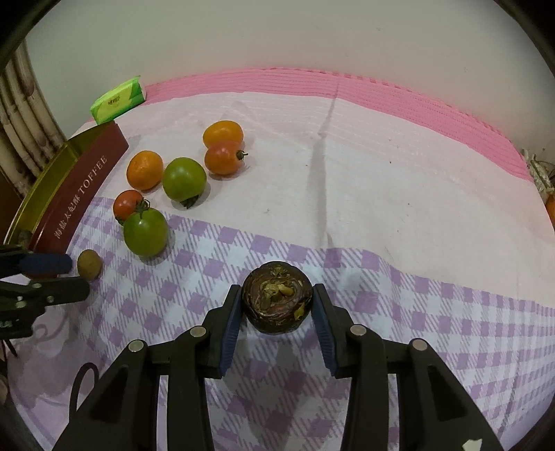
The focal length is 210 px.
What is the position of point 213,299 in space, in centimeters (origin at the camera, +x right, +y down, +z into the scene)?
(-4.0, 4.1, 12.8)

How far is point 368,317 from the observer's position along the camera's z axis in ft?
0.348

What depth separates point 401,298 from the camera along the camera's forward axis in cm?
12.0

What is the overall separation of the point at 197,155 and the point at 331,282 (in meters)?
0.181

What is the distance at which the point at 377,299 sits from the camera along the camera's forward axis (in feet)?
0.361

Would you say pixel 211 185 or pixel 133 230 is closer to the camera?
pixel 133 230

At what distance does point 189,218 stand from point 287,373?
0.133 metres

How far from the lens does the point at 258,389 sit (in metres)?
0.098

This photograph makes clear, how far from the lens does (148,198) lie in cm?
17.7

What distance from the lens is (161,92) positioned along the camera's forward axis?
356mm

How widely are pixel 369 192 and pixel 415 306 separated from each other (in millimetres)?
98

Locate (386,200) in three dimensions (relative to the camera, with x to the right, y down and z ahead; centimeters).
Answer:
(9.3, -2.9, 16.1)

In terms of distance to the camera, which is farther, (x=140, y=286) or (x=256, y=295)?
(x=140, y=286)

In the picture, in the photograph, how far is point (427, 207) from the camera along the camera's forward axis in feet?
0.512

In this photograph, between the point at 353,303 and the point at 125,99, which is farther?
the point at 125,99

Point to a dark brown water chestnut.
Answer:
(276, 298)

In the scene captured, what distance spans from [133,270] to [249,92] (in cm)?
30.3

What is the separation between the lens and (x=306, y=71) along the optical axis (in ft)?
1.100
